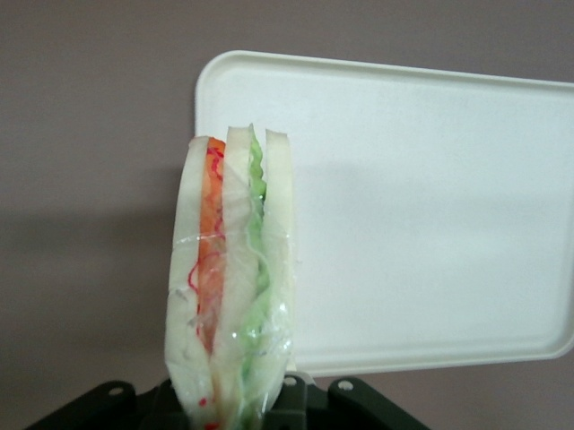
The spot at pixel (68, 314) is 0 mm above the table.
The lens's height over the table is 286 mm.
